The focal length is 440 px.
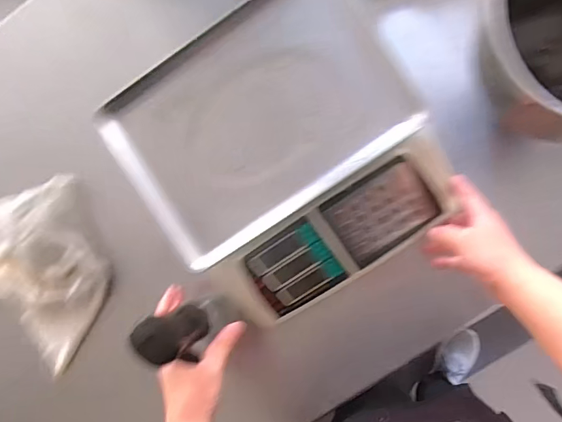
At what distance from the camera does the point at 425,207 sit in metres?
0.566

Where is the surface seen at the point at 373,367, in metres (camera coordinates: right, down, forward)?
(0.140, 0.238, 0.639)

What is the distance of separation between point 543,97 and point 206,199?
38.0cm

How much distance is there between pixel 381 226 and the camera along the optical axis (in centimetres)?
57.2

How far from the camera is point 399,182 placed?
551mm

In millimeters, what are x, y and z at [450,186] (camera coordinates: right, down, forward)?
(219, -32, 551)

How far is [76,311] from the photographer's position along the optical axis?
2.300 feet

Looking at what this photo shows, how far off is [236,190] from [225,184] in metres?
0.015

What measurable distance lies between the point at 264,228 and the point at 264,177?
6.4cm

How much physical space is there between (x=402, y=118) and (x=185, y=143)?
26.4 cm

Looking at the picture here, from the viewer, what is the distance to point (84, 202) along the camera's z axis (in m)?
0.723

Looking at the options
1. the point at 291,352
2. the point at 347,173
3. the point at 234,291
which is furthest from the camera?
the point at 291,352

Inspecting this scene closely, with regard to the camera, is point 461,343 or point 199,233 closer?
point 199,233

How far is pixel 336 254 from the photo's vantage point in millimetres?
583

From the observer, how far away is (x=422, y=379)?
1.337 meters

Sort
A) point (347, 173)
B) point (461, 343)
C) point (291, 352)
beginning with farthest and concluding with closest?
point (461, 343), point (291, 352), point (347, 173)

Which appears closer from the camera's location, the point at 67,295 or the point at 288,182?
the point at 288,182

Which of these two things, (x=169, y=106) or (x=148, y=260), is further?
(x=148, y=260)

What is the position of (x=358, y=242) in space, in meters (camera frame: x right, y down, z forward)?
(0.104, 0.043, 0.576)

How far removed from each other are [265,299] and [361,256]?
0.468 feet

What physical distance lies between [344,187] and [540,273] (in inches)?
9.51

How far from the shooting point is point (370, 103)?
0.530 metres

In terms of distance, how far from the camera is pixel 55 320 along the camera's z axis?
2.331 ft
